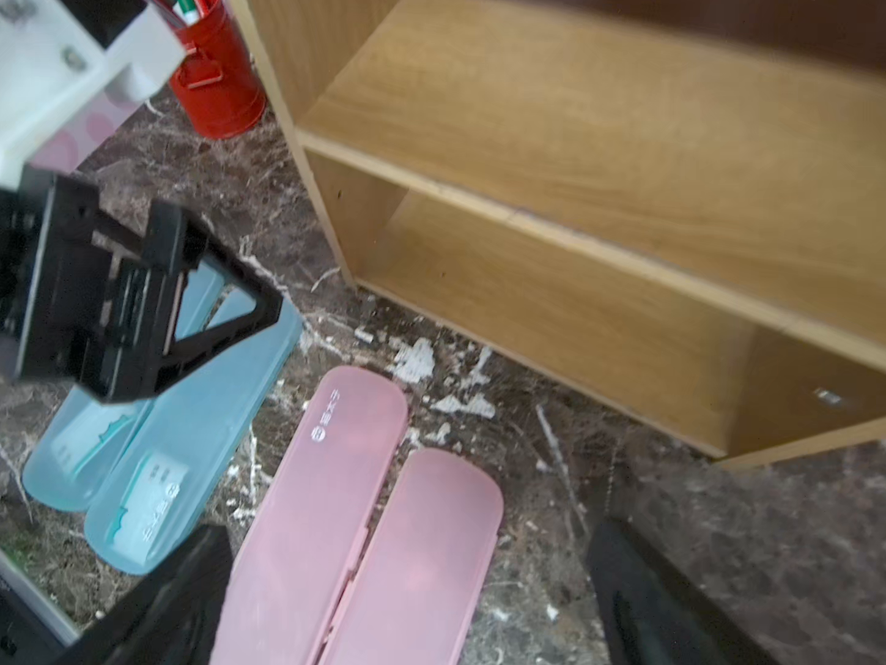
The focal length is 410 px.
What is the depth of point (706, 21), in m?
0.225
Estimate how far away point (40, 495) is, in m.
0.315
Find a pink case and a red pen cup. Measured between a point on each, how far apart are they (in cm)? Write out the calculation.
Pink case: pixel (408, 601), depth ≈ 26.1 cm
Red pen cup: pixel (217, 89), depth ≈ 44.1 cm
Offset in the image plane ≈ 44.3 cm
Depth offset = 44.1 − 26.1 = 18.0 cm
Total distance = √(offset in the image plane² + depth offset²) = √(44.3² + 18.0²) = 47.8 cm
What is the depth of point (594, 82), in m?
0.219
